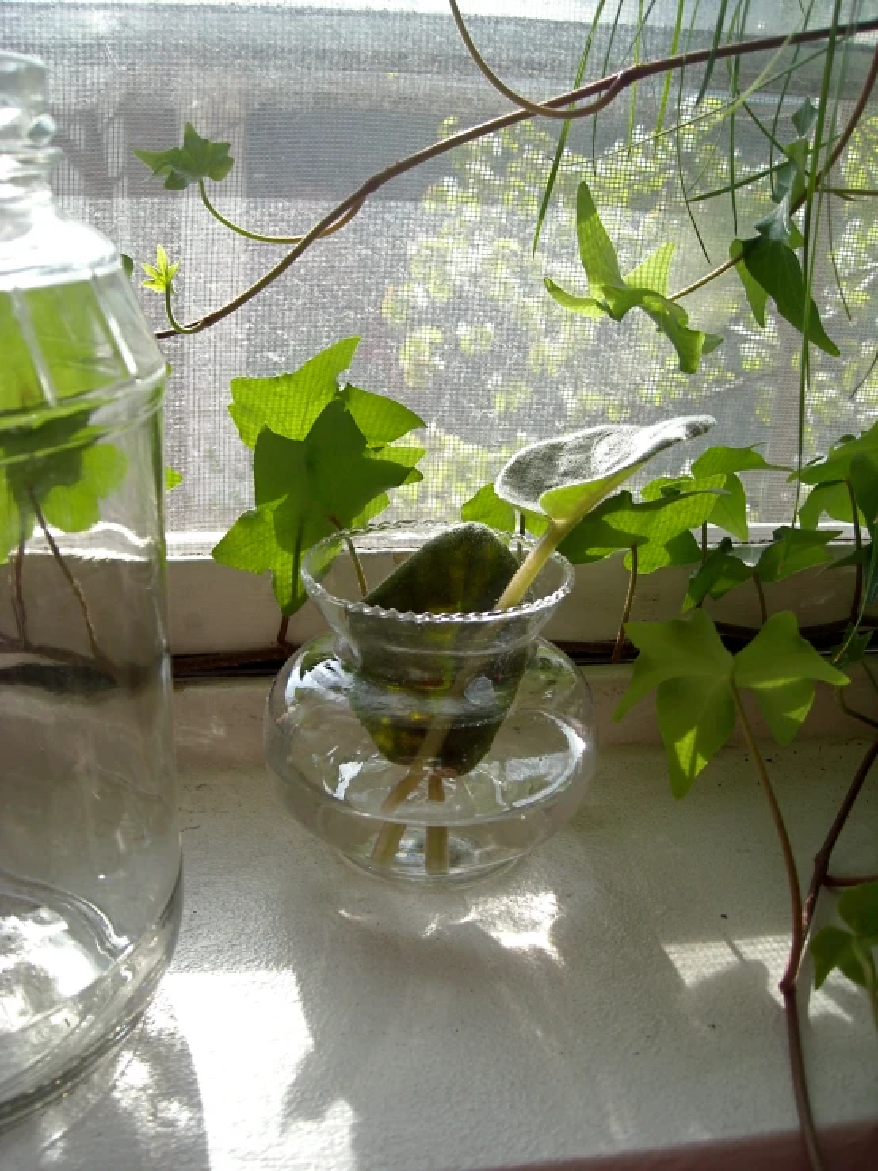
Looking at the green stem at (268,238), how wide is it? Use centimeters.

0.2 centimeters

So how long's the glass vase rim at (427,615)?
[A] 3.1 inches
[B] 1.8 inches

A

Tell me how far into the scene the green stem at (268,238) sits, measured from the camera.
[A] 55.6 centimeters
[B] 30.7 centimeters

A

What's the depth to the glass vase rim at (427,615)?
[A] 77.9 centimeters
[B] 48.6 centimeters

B

